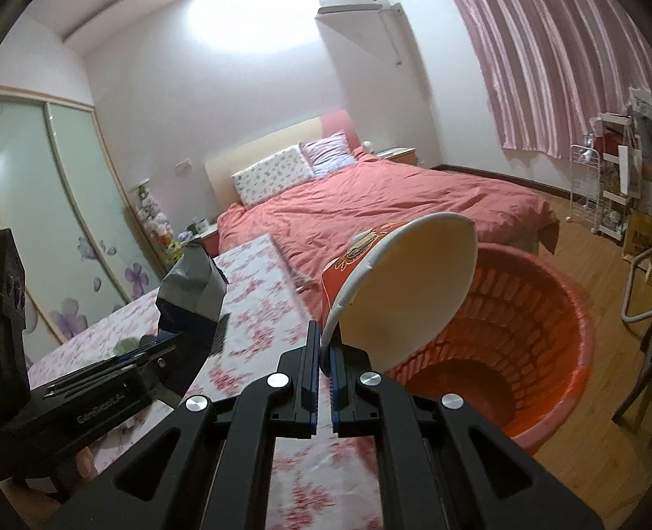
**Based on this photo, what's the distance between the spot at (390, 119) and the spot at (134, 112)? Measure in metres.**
2.65

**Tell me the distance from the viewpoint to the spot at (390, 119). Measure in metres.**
2.48

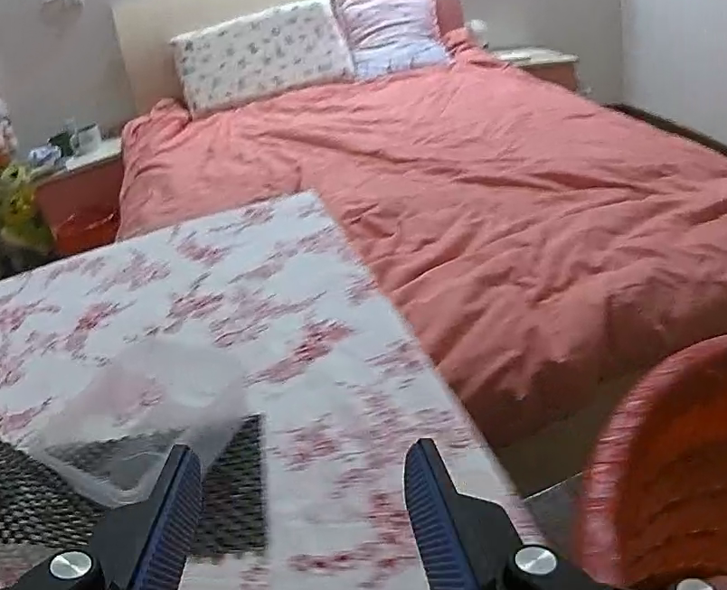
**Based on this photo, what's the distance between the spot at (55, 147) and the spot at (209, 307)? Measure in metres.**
1.99

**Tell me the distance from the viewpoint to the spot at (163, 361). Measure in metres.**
0.31

